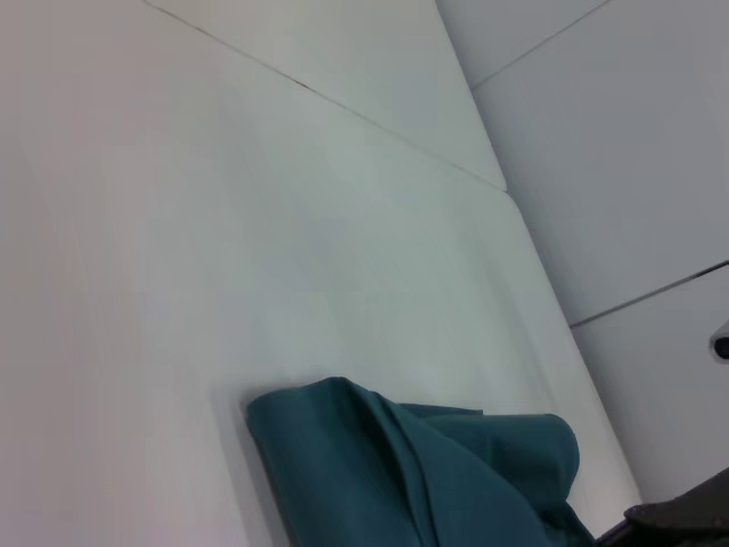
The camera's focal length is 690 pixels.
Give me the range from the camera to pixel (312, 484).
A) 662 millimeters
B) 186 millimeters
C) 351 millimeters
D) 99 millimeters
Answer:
C) 351 millimeters
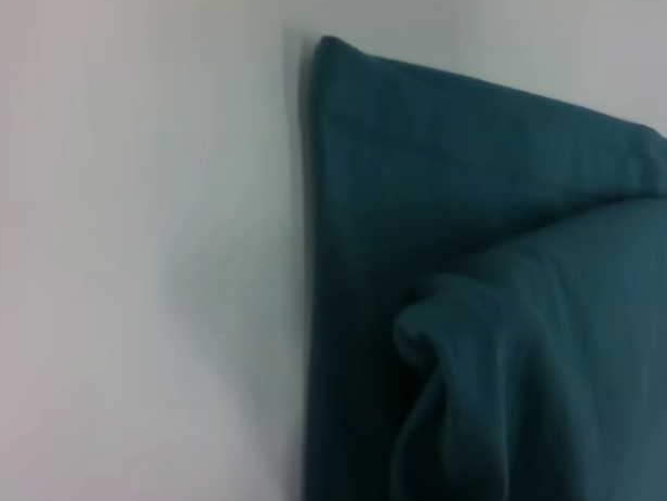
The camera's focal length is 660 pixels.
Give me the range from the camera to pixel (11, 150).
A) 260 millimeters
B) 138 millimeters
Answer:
B) 138 millimeters
